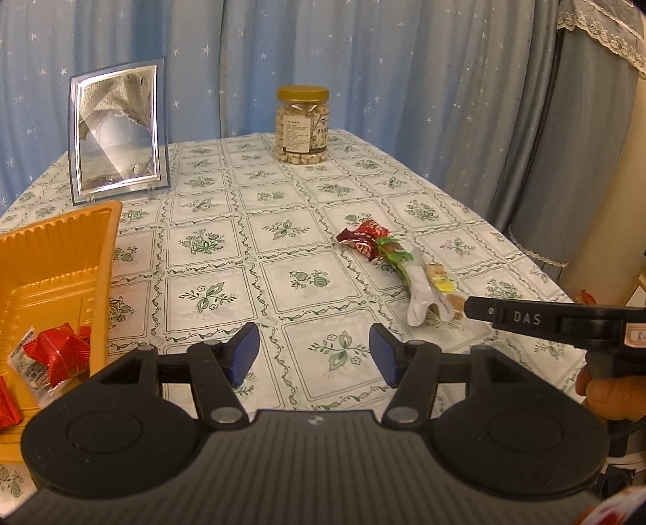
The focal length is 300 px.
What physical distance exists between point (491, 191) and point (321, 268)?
1170 millimetres

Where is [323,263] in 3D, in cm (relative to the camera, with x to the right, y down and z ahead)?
(0.8, 0.9, 31.7)

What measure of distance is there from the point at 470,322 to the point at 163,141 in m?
0.47

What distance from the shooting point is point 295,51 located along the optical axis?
641 millimetres

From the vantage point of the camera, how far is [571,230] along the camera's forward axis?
0.93 m

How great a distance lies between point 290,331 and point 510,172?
4.236ft

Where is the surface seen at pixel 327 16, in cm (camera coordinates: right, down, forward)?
(3.0, -59.9, 58.1)

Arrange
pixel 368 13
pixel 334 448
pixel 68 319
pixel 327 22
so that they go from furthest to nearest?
1. pixel 368 13
2. pixel 327 22
3. pixel 68 319
4. pixel 334 448

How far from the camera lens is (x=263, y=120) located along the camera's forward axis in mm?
746

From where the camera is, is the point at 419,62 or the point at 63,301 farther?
the point at 419,62

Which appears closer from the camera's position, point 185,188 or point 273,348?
point 273,348

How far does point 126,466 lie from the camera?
0.124 feet

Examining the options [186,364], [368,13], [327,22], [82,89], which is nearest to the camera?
[186,364]

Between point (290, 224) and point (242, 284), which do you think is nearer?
point (242, 284)

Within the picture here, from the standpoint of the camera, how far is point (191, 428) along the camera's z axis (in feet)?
0.17

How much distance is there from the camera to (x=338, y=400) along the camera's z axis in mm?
196

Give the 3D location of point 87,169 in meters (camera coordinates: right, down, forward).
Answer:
(-0.354, -0.134, 0.355)

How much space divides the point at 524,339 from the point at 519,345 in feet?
0.04

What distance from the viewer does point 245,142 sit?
2.095 feet

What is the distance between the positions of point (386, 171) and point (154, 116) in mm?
406

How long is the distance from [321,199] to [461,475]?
400mm

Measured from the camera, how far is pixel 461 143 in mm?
1071

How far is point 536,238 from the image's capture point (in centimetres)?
102.5
